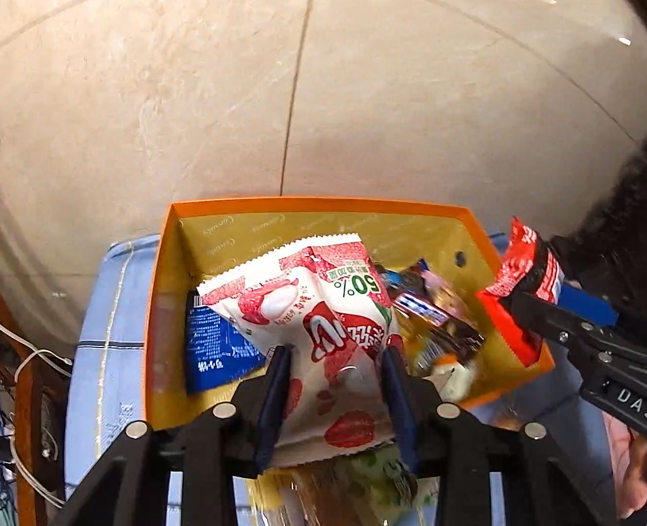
What's the distance to the blue cloth seen at (96, 311) from the camera position in mm?
Answer:
Roughly 278 mm
does the blue packet seen at (215, 345) exceed 200 mm in distance from the camera
Answer:
Yep
Estimate depth: the white-and-red lychee bag seen at (305, 302). (in mm)
Answer:
Roughly 111 mm
Of the orange box seen at (154, 331) and the pale tiled floor seen at (387, 84), is the latter farther from the camera?
Answer:
Yep
From the white-and-red lychee bag seen at (305, 302), how far is the orange-wrapped cake seen at (324, 510) in mm?
Answer:
Roughly 197 mm
Find the depth of the point at (419, 291). (in mm)
Answer:
Roughly 295 mm
Report the depth value at the orange-wrapped cake seen at (324, 510). (in mm)
Answer:
Roughly 179 mm
